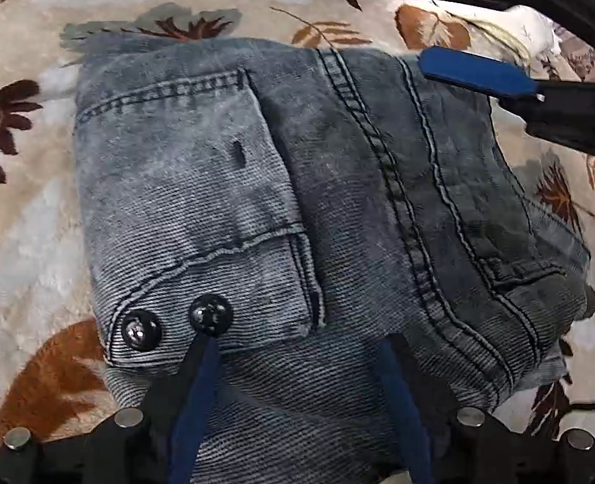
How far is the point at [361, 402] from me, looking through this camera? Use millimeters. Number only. 120
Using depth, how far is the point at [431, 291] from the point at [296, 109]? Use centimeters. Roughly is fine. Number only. 9
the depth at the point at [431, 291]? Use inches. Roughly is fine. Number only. 5
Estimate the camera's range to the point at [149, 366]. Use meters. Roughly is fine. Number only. 0.11
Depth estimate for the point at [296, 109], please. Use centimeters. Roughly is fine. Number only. 16
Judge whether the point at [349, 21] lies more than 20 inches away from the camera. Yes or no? No.
